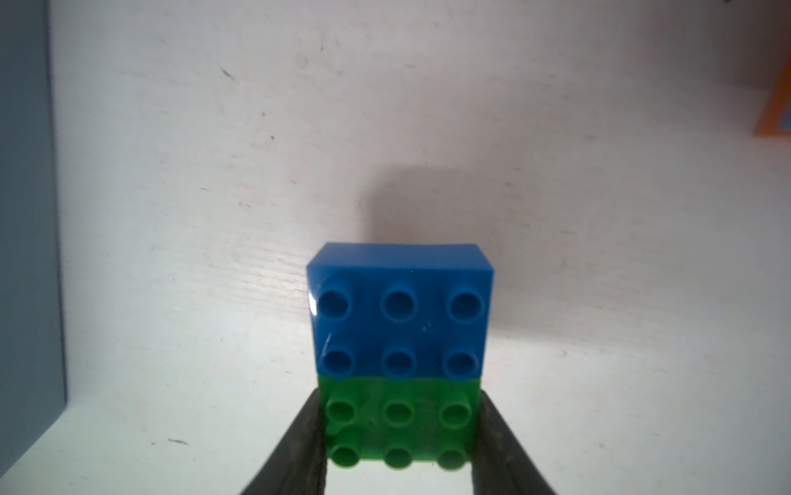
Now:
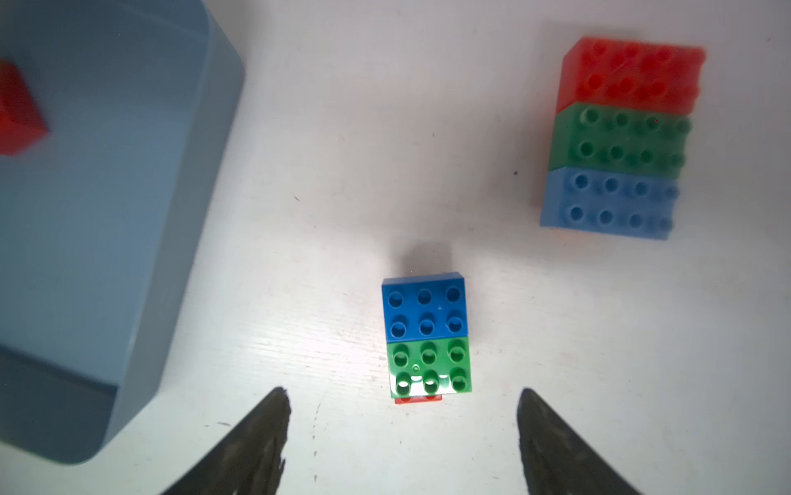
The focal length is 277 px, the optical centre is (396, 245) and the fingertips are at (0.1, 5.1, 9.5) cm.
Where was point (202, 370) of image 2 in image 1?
[125, 376]
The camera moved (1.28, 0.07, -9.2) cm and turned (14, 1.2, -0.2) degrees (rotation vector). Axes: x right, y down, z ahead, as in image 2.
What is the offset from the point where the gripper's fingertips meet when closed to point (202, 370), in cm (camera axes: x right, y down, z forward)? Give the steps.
Match in image 1: (125, 376)
Lens distortion: small
Without the rotation = (125, 376) rotated by (-14, -1.2, 0.2) degrees = (65, 475)
Parallax in x = 65 − 202 = -137 px
Pixels from centre = 65 − 396 = -331 px
Depth = (focal length × move right − pixels from centre × move ahead) ÷ parallax = (277 × 1.28 − (-331) × (-9.2)) ÷ (-137) = (354.56 − 3045.2) ÷ (-137) = -2690.64 ÷ (-137) = 19.6 cm
Right of the camera ≈ -13.8 cm
Down from the camera ≈ 8.3 cm
Offset = (right, down, depth) − fingertips = (-13.8, 8.3, 19.6) − (0.1, 5.1, 9.5) = (-13.9, 3.2, 10.1) cm
Between the fingers? no
